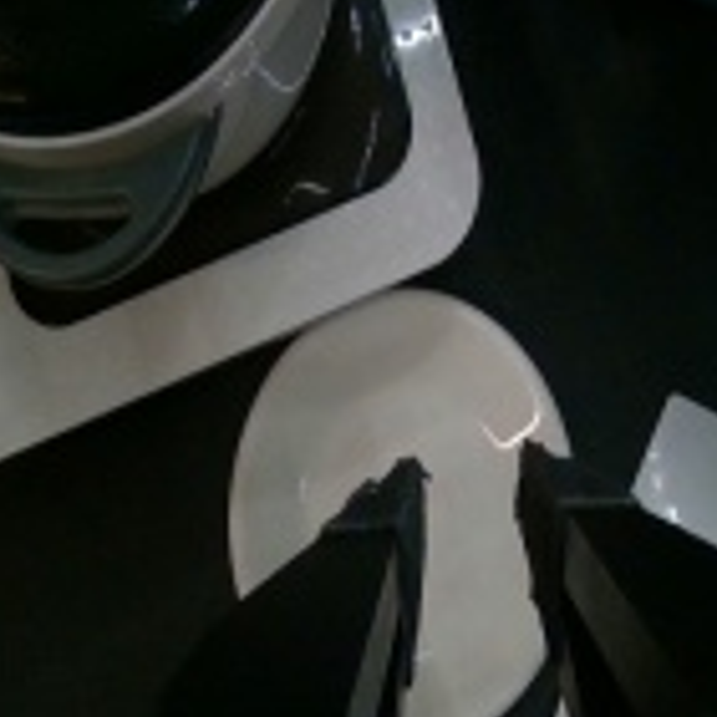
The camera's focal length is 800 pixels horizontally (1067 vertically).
The camera is separated from the white disc at (434, 419) by 242 mm.
The straight-line distance between the spot at (541, 129) and the white disc at (434, 419) is 81 mm.
The camera is separated from the spot at (165, 358) by 243 mm.
The spot at (450, 22) sits 270 mm from the camera.
From the lens, the spot at (541, 129) is about 260 mm away.
